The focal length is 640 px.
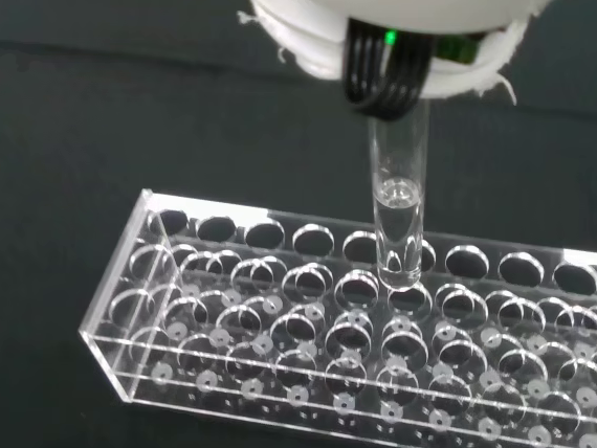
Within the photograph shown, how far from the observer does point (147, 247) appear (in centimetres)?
33.6

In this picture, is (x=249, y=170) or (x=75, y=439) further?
(x=249, y=170)

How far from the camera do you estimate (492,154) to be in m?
0.422

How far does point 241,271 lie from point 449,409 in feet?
0.444

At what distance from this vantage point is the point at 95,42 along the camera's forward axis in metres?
0.503

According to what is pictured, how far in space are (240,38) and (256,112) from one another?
0.085 m

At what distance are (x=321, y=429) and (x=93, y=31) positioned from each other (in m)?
0.362

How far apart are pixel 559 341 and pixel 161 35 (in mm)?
365

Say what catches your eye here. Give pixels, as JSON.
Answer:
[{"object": "clear test tube", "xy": [397, 217]}]

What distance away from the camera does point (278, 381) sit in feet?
1.076

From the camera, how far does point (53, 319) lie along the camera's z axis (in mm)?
358

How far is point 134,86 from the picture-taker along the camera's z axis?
1.549ft

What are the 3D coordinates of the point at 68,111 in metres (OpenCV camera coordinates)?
(-0.161, -0.079, 0.457)

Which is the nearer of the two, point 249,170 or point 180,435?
point 180,435

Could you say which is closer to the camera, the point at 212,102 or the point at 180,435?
the point at 180,435

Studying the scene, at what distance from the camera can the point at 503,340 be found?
0.336 metres

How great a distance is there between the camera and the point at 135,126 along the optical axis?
447mm

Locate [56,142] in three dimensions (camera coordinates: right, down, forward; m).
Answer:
(-0.163, -0.055, 0.439)
